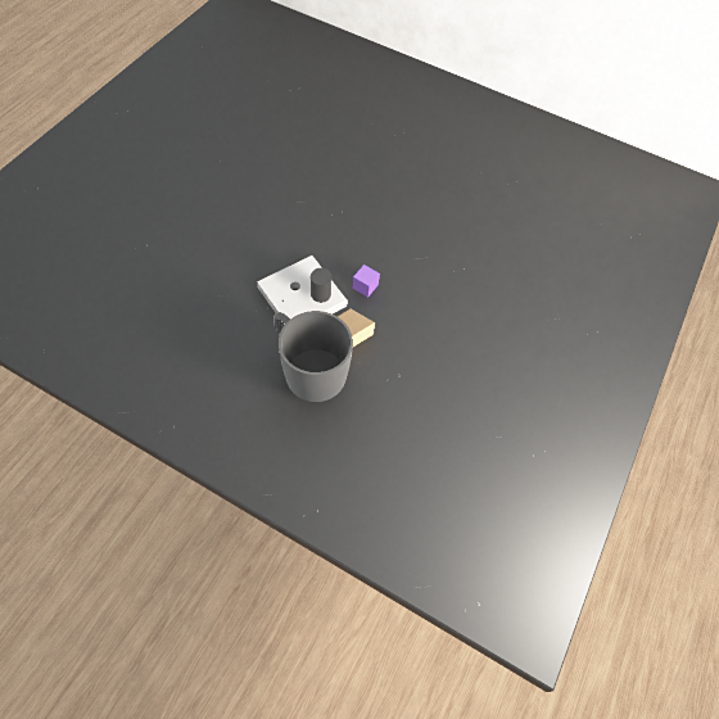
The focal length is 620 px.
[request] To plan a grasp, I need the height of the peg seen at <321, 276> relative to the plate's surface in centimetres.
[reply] 4.3
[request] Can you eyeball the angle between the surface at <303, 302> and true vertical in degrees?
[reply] 89
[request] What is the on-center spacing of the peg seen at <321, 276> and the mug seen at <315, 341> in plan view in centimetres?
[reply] 12.3
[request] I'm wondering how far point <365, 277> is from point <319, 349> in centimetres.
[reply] 12.7
